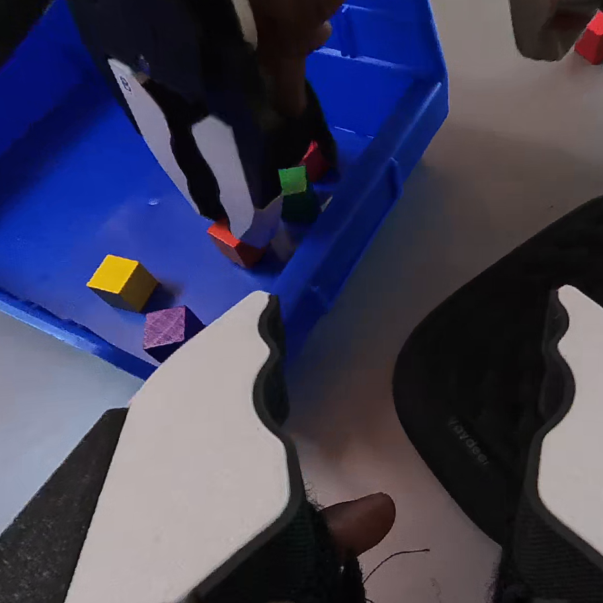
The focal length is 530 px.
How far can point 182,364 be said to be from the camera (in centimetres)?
10.7

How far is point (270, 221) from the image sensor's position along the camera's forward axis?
0.260m

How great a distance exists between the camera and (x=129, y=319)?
31.1 cm

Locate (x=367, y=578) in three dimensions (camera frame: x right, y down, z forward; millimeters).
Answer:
(28, 111, 207)

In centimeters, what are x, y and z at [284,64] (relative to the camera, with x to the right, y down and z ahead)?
(-0.3, -8.9, 21.3)

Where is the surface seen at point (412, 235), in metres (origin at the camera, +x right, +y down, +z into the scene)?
(0.064, -0.036, 0.289)

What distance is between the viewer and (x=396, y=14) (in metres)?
0.262

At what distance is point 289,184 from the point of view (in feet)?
0.970

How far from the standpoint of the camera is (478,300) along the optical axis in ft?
0.783

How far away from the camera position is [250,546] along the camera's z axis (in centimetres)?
6.9

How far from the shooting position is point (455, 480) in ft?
0.668

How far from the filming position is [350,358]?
0.261 m
